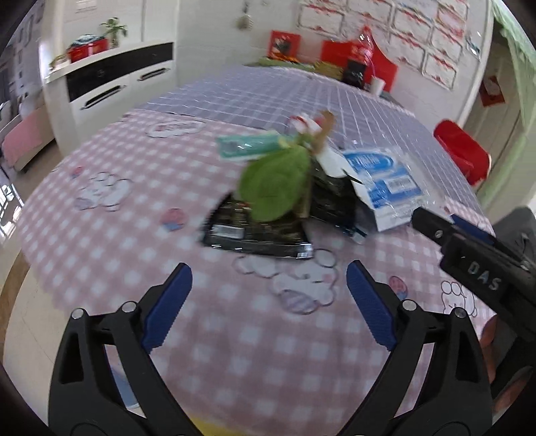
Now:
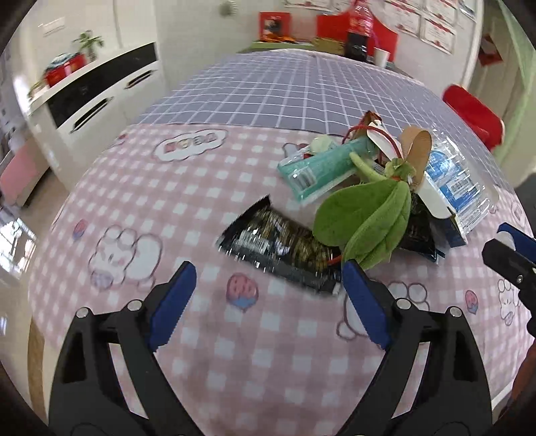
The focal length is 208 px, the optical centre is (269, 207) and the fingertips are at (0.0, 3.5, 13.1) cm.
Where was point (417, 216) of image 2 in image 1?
[346, 199]
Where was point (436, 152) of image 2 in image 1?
[381, 155]
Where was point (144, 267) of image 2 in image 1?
[115, 197]
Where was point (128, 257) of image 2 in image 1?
[107, 191]
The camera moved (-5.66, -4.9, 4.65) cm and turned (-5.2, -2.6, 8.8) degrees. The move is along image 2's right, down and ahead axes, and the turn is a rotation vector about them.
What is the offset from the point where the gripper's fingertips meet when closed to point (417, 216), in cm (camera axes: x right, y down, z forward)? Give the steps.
In image 1: (346, 199)
Lens distortion: too large to triangulate
Depth ≈ 15.5 cm
Right of the camera ≈ 13.6 cm
Down from the camera ≈ 0.9 cm
From the fingertips = (right, down, depth) - fingertips = (13.6, 0.9, 15.5) - (0.0, 3.5, 13.1) = (13.6, -2.6, 2.4) cm
If I closed now, would that point be between the fingertips? no
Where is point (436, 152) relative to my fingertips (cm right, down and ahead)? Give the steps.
In image 1: (381, 155)
Lens distortion: too large to triangulate
Depth ≈ 19.0 cm
Right of the camera ≈ 20.9 cm
Down from the camera ≈ -6.8 cm
From the fingertips = (right, down, depth) - fingertips = (20.9, -6.8, 19.0) - (0.0, 3.5, 13.1) = (20.9, -10.3, 5.9) cm
If I closed now, would that point be between the fingertips? no
